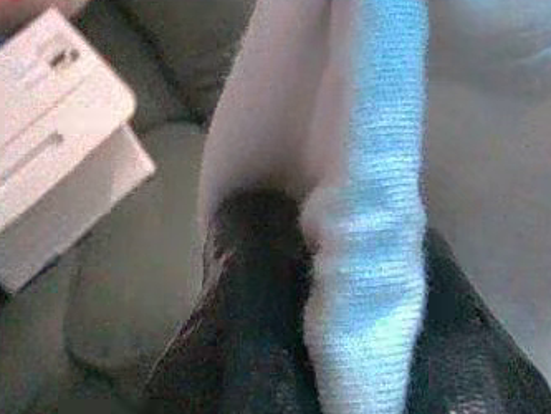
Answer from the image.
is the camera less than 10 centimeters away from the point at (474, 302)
Yes
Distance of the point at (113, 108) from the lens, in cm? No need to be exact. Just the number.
92
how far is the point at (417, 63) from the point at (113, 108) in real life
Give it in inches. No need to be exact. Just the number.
36
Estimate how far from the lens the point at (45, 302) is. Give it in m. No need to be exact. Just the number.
0.88
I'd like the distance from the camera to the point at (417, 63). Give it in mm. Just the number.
63
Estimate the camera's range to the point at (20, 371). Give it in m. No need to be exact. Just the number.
0.82
